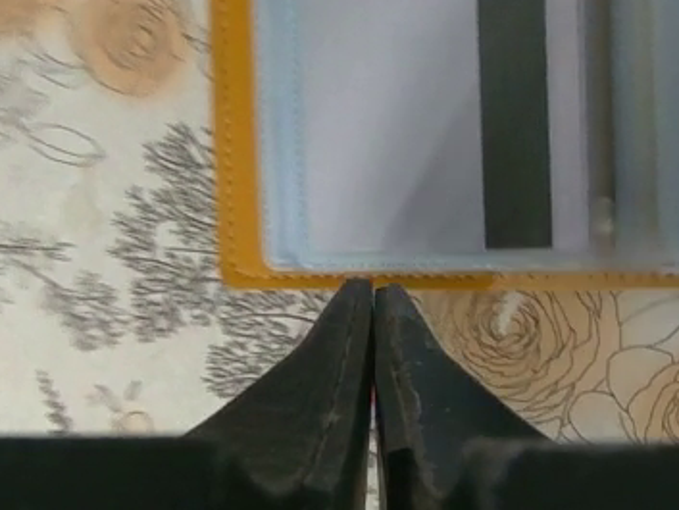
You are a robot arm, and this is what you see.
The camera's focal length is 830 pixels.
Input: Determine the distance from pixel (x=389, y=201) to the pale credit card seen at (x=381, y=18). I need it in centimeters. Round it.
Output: About 4cm.
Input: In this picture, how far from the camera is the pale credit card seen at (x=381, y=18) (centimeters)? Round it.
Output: About 17cm.
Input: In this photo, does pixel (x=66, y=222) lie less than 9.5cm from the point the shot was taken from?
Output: No.
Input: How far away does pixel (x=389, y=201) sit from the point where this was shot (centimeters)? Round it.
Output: About 17cm.
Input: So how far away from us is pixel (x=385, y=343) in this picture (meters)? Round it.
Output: About 0.11m.
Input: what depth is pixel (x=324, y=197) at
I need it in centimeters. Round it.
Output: About 18cm.
